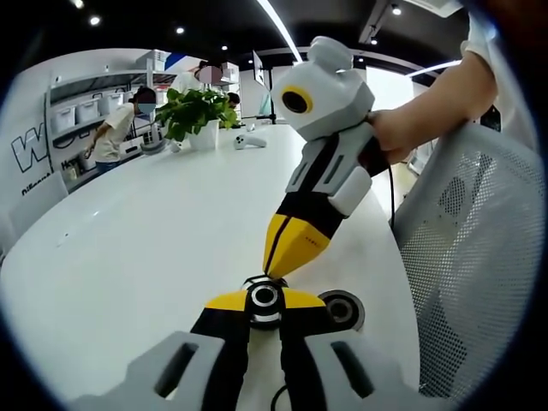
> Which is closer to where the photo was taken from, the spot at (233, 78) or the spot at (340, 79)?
The spot at (340, 79)
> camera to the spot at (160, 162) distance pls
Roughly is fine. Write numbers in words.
Sixty-four centimetres
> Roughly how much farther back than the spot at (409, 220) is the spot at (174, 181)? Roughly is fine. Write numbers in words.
Twenty-one centimetres
